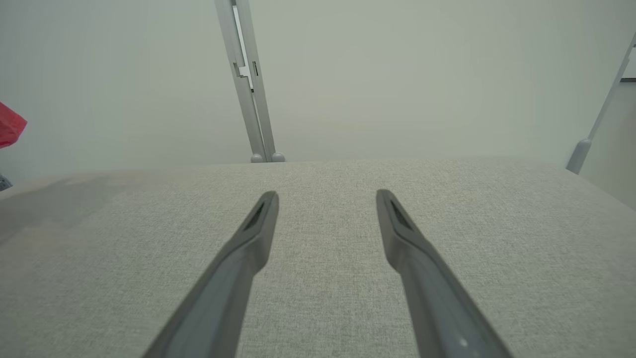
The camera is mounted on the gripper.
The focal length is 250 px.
(1) Estimate depth: the grey vertical post near <244, 86>.
A) 24.5 centimetres
B) 65.9 centimetres
C) 40.2 centimetres
D) 108.2 centimetres
Solution: B)
(2) How far is the spot at pixel <551, 100> from the grey vertical post near <244, 86>?
A) 146.3 centimetres
B) 453.8 centimetres
C) 257.6 centimetres
D) 83.1 centimetres
Solution: D)
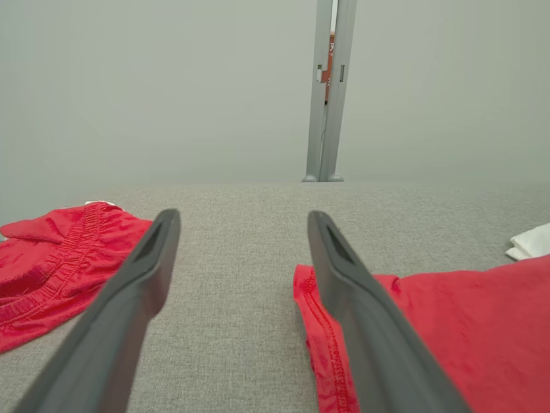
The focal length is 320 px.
(3) Estimate depth: the spot at pixel <403, 231>.
A) 18.3 centimetres
B) 36.1 centimetres
Solution: B)
(4) How far is the garment near <502, 345> from the spot at pixel <477, 174>?
A) 41.4 centimetres
B) 22.5 centimetres
C) 75.9 centimetres
Solution: C)
